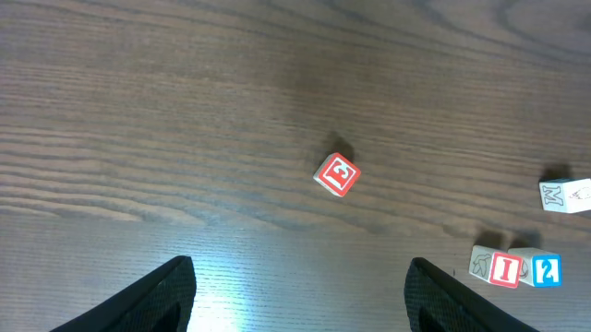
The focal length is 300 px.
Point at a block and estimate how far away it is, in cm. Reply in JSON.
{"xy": [540, 275], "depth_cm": 28.3}
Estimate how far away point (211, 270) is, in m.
0.29
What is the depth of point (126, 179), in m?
0.28
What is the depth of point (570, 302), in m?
0.32
